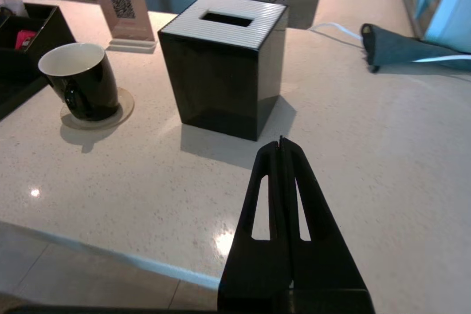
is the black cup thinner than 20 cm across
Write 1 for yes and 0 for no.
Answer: 1
